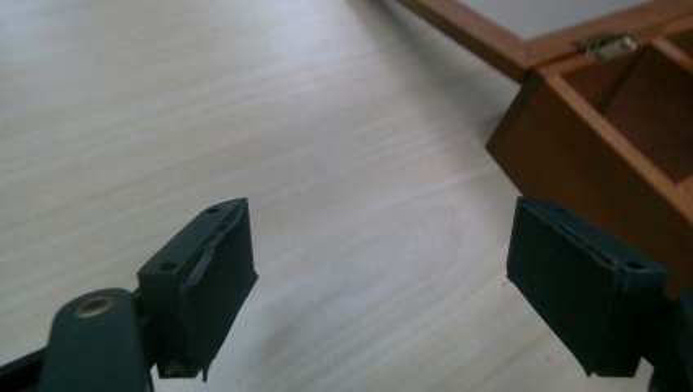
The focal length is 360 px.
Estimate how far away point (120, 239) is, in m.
0.15
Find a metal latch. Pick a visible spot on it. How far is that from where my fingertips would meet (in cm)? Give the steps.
Where the fingertips would meet: pixel (376, 219), depth ≈ 11.4 cm
Metal latch: pixel (607, 44), depth ≈ 15.4 cm
Ahead = object depth − fingertip depth = 15.4 − 11.4 = 4.0 cm
Right of the fingertips ≈ 10.5 cm
Down from the fingertips ≈ -7.4 cm
Straight-line distance = √(ahead² + right² + down²) = √(4.0² + 10.5² + (-7.4)²) = 13.5 cm
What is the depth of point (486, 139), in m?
0.19
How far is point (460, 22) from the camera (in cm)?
17.1
